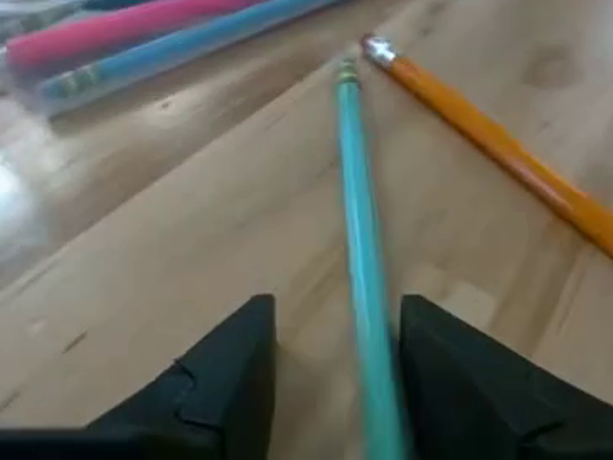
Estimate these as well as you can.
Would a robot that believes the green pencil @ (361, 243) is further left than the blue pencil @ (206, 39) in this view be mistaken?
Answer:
yes
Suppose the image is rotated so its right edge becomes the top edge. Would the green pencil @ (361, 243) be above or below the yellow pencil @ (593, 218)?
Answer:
below
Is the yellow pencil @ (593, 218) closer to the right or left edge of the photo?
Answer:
right
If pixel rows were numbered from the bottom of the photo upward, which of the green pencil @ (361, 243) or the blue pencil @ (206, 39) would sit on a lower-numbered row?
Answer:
the green pencil
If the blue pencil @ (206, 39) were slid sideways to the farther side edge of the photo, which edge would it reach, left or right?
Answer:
right
